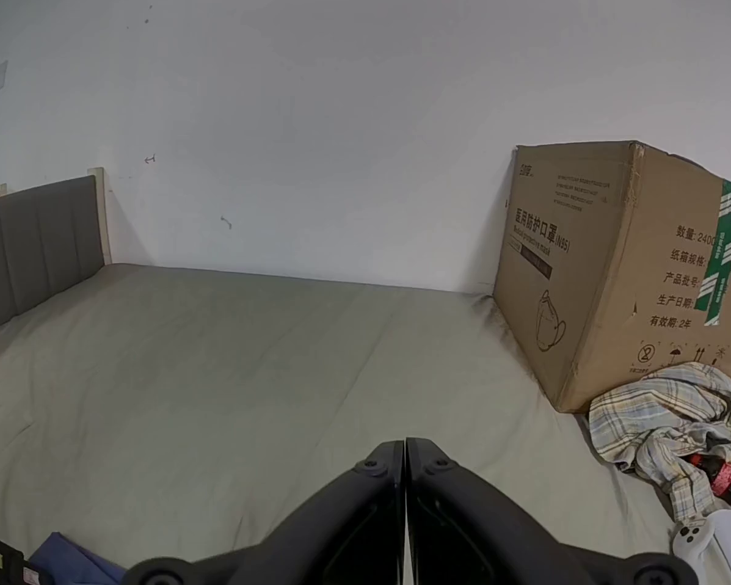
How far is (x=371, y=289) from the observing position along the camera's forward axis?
3.572 ft

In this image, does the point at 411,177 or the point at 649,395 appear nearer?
the point at 649,395

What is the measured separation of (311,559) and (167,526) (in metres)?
0.426

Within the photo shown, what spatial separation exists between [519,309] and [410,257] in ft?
1.320

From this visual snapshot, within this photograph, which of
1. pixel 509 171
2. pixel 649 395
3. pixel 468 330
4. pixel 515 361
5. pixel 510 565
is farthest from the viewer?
pixel 509 171

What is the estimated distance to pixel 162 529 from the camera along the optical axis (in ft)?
1.029

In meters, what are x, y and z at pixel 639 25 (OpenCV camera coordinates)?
(0.897, -0.935, 0.685)

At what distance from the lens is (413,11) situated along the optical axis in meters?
0.820

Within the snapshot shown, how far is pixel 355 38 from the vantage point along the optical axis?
874mm

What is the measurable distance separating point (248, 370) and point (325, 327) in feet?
0.782

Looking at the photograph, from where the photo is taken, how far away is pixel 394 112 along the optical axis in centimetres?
95.0

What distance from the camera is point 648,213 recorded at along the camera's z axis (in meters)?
0.404

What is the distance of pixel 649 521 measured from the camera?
0.989 ft

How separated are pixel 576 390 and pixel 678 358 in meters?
0.236

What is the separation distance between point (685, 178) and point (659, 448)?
0.432m

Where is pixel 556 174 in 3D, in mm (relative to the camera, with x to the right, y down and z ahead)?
(416, -265, 658)

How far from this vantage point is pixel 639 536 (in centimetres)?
28.5

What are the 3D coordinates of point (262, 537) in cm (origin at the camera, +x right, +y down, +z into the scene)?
(-12.9, 28.3, 33.2)

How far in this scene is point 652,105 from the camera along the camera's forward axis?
795mm

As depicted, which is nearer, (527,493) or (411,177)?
(527,493)

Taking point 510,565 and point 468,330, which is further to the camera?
point 468,330

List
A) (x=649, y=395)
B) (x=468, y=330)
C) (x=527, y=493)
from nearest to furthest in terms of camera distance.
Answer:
1. (x=527, y=493)
2. (x=649, y=395)
3. (x=468, y=330)

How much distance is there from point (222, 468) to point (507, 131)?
1.095 meters
